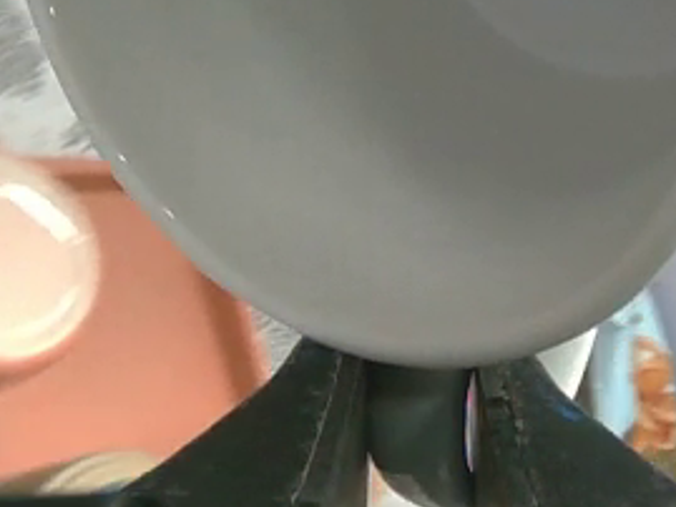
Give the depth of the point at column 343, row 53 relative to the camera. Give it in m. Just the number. 0.138
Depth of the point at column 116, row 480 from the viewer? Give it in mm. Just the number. 322
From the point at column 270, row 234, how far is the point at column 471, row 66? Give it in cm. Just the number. 4.6
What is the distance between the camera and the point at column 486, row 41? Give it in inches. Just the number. 5.8
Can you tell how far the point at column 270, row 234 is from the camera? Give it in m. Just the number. 0.120
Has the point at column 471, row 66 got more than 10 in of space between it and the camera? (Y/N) N
